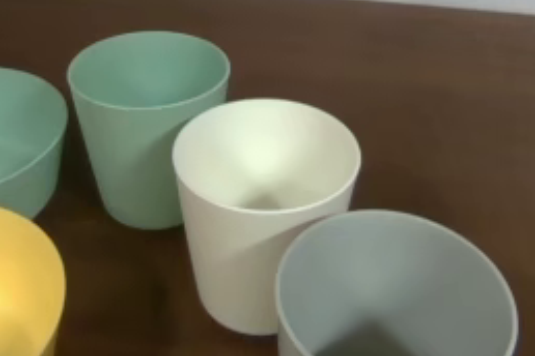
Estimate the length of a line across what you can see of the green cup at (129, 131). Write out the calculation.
Physical size ≈ 9.6 cm
Endpoints: (104, 204), (165, 32)
Apparent size = √((165 − 104)² + (204 − 32)²) = 182 px
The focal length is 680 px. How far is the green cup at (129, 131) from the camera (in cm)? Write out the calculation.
Depth = focal length × physical size ÷ apparent size = 680 × 9.6 ÷ 182 = 35.9 cm
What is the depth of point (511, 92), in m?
0.490
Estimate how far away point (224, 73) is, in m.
0.335
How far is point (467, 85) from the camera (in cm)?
49.7
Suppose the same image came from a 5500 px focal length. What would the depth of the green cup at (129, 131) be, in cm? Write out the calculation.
Depth = focal length × physical size ÷ apparent size = 5500 × 9.6 ÷ 182 = 290.1 cm
